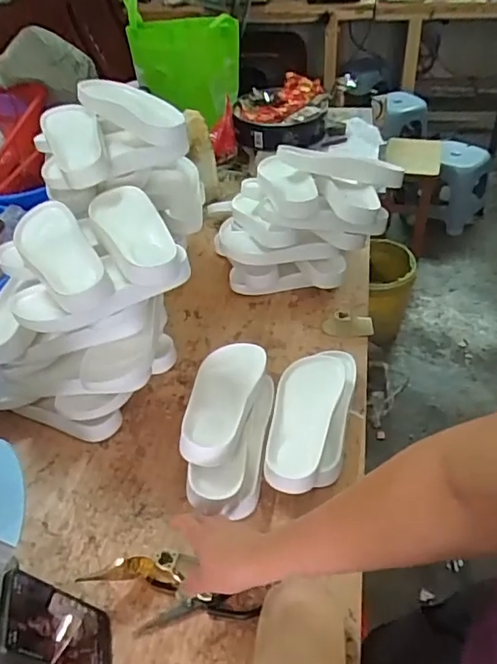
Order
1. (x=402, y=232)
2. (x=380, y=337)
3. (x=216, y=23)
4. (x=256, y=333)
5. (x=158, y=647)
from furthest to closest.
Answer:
(x=402, y=232), (x=380, y=337), (x=216, y=23), (x=256, y=333), (x=158, y=647)

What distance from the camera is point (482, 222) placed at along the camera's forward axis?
2.513 m

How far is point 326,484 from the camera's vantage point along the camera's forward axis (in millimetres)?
744

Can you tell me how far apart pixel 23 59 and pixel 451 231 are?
76.52 inches

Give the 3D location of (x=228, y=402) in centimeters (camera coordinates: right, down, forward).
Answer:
(-2.7, 9.7, 74.3)

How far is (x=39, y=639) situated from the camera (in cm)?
50.7

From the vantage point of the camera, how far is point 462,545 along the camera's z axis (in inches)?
15.58

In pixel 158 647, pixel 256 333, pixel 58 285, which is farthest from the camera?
pixel 256 333

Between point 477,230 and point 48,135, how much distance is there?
2.059 metres

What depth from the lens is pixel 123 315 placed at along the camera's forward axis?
2.499ft

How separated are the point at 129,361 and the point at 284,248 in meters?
0.372

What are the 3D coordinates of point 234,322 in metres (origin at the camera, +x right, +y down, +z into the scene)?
(-0.027, -0.017, 1.015)

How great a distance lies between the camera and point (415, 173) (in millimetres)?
2225

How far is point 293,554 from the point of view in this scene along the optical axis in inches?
19.38

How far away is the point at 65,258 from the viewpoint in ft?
2.309

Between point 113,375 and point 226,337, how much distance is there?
287mm

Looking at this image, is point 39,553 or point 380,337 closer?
point 39,553

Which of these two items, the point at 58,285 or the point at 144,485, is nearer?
the point at 58,285

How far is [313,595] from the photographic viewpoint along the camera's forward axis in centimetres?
61.9

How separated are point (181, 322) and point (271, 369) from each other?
0.210 metres

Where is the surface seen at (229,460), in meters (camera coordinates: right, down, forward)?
(-0.025, 0.170, 0.714)

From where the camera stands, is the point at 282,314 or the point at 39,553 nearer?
the point at 39,553

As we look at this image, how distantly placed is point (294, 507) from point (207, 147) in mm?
880
